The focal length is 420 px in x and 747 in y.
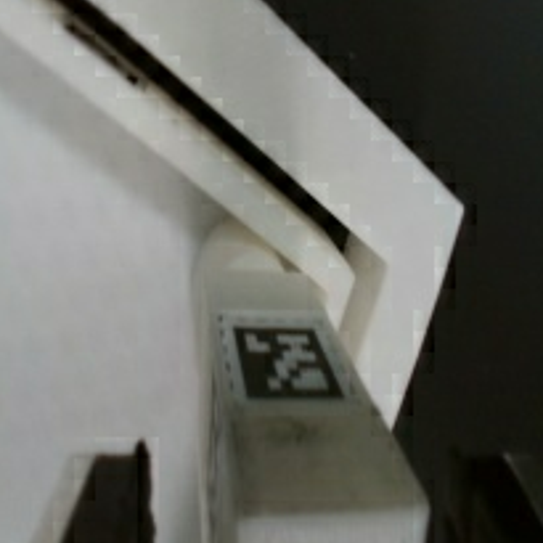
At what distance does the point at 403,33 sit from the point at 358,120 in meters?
0.043

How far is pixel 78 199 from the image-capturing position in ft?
0.448

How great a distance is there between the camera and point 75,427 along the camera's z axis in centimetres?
15.1

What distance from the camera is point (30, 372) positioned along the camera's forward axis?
0.144 m

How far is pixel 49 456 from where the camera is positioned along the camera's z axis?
0.494 feet

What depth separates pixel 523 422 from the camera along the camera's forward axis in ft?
0.643

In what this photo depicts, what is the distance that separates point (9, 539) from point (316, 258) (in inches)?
5.00

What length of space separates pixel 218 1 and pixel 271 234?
39 mm

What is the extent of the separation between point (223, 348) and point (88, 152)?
0.245 feet

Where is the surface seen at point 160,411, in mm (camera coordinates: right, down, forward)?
(-41, 29, 156)

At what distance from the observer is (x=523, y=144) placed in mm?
169

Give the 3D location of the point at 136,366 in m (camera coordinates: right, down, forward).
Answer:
(-0.049, 0.019, 0.151)

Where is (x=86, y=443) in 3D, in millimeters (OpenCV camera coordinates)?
(-67, 35, 152)

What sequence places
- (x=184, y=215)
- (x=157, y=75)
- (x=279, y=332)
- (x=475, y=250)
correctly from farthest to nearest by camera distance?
1. (x=475, y=250)
2. (x=184, y=215)
3. (x=157, y=75)
4. (x=279, y=332)

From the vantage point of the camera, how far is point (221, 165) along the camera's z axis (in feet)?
0.381

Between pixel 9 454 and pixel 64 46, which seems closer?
pixel 64 46

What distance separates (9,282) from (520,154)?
0.191 meters

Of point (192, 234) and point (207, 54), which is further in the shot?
point (192, 234)

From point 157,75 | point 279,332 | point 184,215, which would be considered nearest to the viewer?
point 279,332

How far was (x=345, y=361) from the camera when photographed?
3.57 inches

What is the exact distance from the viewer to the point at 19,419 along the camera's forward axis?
0.480 feet

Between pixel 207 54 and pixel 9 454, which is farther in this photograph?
pixel 9 454

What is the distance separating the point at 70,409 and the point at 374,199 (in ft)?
0.369
